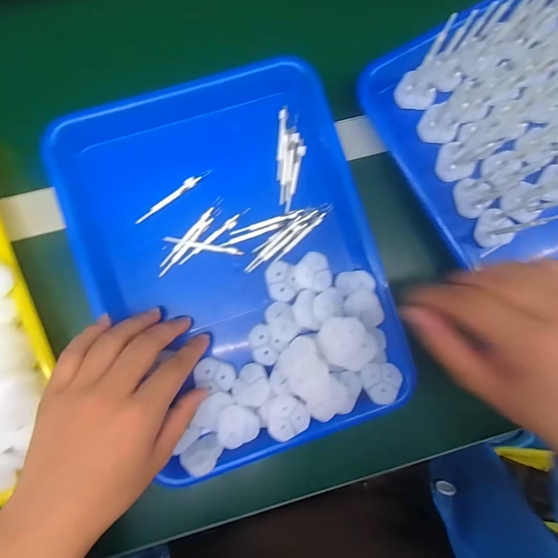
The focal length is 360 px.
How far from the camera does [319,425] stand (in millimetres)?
312

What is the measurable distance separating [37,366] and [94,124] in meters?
0.215

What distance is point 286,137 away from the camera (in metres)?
0.347

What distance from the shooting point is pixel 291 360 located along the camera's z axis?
1.032 feet

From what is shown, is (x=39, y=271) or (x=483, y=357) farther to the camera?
(x=39, y=271)

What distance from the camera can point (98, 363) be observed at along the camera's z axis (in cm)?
26.4

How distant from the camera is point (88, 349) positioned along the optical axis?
273mm

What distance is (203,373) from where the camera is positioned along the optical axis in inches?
12.85

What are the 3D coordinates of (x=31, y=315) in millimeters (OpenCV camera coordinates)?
(-210, 32, 313)

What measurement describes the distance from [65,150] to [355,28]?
0.646 metres

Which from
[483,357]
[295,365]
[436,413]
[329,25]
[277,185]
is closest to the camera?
[483,357]

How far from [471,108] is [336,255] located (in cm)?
19.1

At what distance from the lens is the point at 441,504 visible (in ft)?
1.128

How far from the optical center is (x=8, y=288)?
312mm

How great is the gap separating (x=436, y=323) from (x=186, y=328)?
0.672 ft

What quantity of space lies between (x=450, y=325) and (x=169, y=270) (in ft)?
0.788

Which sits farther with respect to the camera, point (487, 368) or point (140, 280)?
point (140, 280)

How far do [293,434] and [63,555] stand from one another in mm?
171

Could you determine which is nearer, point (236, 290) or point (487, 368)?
point (487, 368)

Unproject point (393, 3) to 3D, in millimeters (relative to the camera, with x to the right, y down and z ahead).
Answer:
(211, -507, 676)

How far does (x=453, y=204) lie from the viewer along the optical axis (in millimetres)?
353

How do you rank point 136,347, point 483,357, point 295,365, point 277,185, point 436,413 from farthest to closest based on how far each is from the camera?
1. point 436,413
2. point 277,185
3. point 295,365
4. point 136,347
5. point 483,357

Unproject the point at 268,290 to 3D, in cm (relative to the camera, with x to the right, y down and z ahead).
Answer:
(-1.0, 1.1, 33.7)
